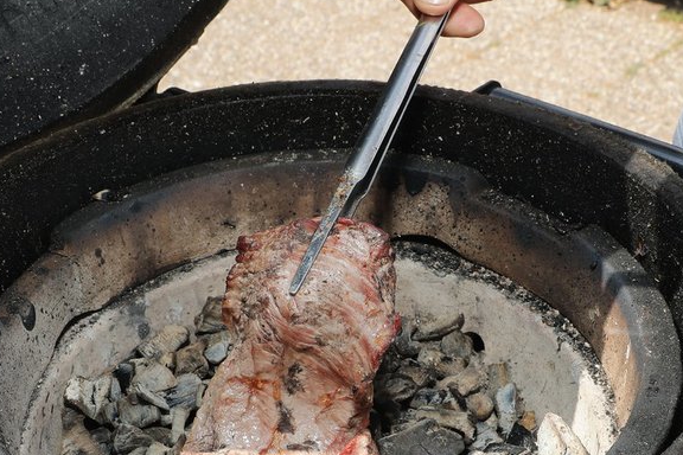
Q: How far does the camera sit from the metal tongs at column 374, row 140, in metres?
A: 0.589
